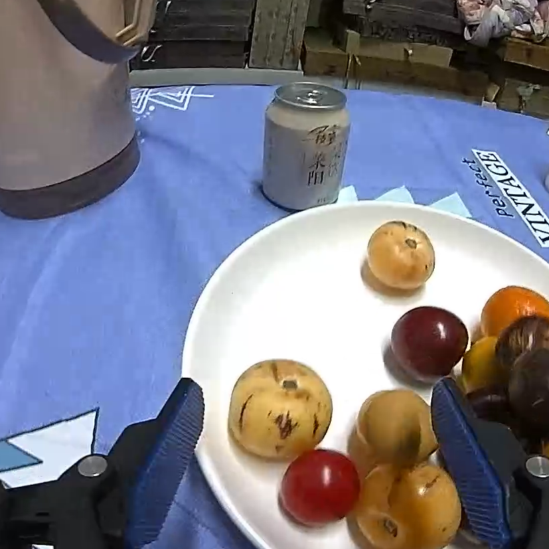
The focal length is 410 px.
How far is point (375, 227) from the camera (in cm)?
28.4
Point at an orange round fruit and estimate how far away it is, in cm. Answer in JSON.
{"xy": [515, 301], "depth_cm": 21.5}
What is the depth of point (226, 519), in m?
0.16
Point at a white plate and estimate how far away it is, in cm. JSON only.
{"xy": [292, 295], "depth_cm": 24.5}
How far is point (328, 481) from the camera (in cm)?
14.3
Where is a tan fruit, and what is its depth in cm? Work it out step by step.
Pixel: (281, 404)
Endpoints: (230, 403), (330, 415)
Size in pixels = sqrt((330 - 230)**2 + (415 - 403)**2) = 101 px
Physical size ~ 4.1 cm
Depth = focal length * physical size / size in pixels = 410 * 4.1 / 101 = 16.6 cm
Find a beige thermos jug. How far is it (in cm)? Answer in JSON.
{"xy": [50, 11], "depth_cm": 18.1}
